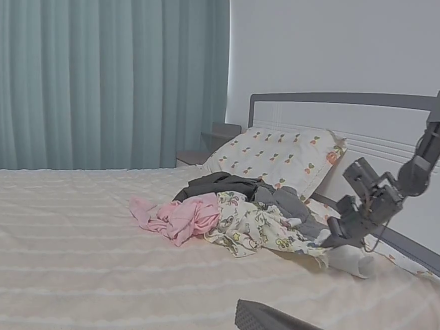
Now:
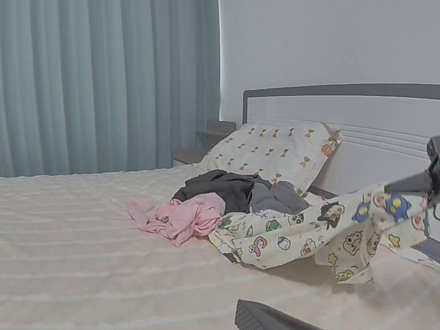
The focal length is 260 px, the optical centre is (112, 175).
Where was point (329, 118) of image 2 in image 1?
[335, 125]
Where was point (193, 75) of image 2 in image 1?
[200, 76]
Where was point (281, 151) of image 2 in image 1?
[285, 156]
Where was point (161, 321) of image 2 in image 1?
[159, 320]
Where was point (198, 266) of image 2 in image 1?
[198, 267]
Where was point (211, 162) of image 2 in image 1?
[215, 164]
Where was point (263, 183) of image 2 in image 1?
[267, 188]
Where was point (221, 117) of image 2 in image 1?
[227, 120]
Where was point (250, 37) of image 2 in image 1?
[259, 41]
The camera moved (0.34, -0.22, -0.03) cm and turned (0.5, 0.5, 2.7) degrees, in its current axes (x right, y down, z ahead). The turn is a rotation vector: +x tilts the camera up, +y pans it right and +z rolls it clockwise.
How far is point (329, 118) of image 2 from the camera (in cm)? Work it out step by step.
Same point in image 1: (335, 125)
Lens distortion: too large to triangulate
Estimated depth: about 84.8 cm
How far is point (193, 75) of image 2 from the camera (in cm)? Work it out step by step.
Same point in image 1: (200, 76)
Lens distortion: too large to triangulate
Estimated depth: about 174.2 cm
